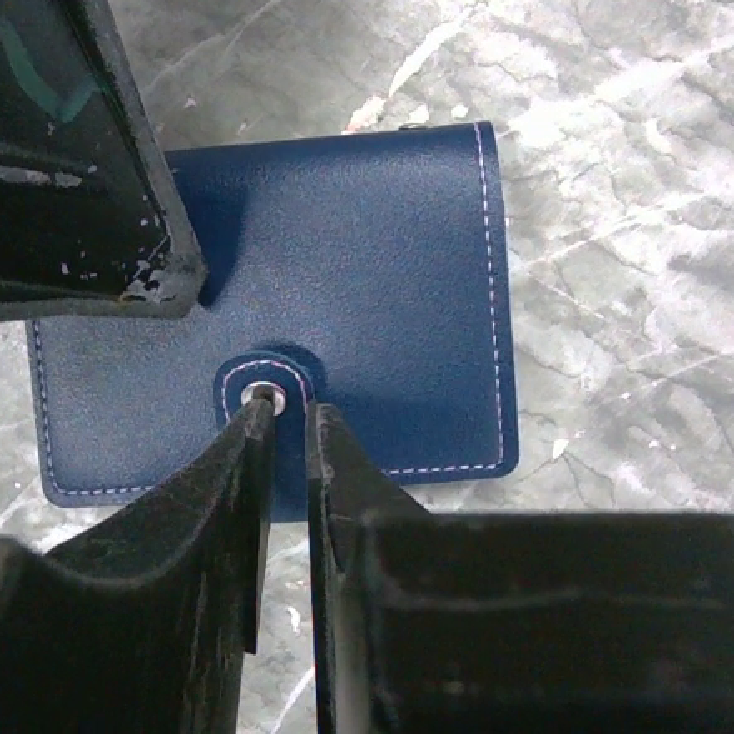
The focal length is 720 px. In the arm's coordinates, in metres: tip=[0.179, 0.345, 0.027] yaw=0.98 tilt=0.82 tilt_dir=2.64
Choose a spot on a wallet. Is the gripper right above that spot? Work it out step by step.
Wallet: at (350, 310)
Going straight down, the gripper lands at: (296, 413)
Error right in the image ≈ 0.012 m
Error up in the image ≈ 0.023 m
Image right, in the arm's axes = (cos(yaw), sin(yaw)) = (cos(0.98), sin(0.98)) = (0.557, 0.830)
Image up, in the arm's axes = (-sin(yaw), cos(yaw)) = (-0.830, 0.557)
Move = error right × image right + error up × image up = 0.012 × (0.557, 0.830) + 0.023 × (-0.830, 0.557) = (-0.012, 0.023) m
Target = tip + move = (0.179, 0.345) + (-0.012, 0.023) = (0.167, 0.368) m
Distance to move = √((-0.012)² + 0.023²) = 0.026 m
Lined up (within 0.02 m)? 0.026 ≥ 0.02, so no
